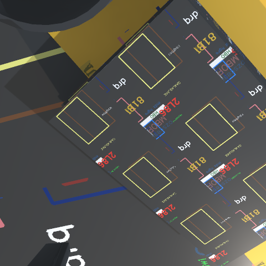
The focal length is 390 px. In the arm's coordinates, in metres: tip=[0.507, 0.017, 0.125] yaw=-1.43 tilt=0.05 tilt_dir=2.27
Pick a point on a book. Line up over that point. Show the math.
Book: pixel (200, 135)
Going straight down, the gripper lands at: (190, 117)
Offset right in the picture ~ 0.007 m
Offset up in the picture ~ -0.014 m
Picture right, in the arm's axes = (cos(yaw), sin(yaw)) = (cos(-1.43), sin(-1.43)) = (0.140, -0.990)
Picture up, in the arm's axes = (-sin(yaw), cos(yaw)) = (0.990, 0.140)
Move = offset right * picture right + offset up * picture up = 0.007 * (0.140, -0.990) + (-0.014) * (0.990, 0.140) = (-0.013, -0.009) m
Target = tip + move = (0.507, 0.017) + (-0.013, -0.009) = (0.494, 0.008) m
Distance to move = sqrt((-0.013)**2 + (-0.009)**2) = 0.016 m
Already lined up (within 0.02 m)? 0.016 < 0.02, so yes
